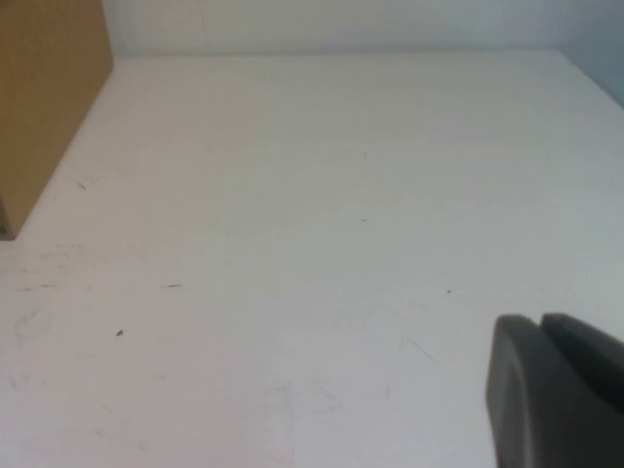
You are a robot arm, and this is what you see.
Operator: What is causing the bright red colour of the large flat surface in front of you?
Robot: The large flat surface isn't red; it is white or pale grey with some dark marks.
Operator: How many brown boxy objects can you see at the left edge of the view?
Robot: There is one brown boxy object at the left edge.
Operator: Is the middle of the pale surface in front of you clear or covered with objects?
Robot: Clear, with only small marks
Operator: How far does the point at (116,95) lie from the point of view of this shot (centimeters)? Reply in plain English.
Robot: 64.4 centimeters.
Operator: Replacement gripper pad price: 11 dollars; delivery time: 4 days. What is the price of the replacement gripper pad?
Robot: 11 dollars
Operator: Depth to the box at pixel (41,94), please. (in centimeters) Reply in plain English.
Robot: The camera is 48.9 centimeters from the box at pixel (41,94).
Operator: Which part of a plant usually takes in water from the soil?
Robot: The roots usually take in water from the soil.
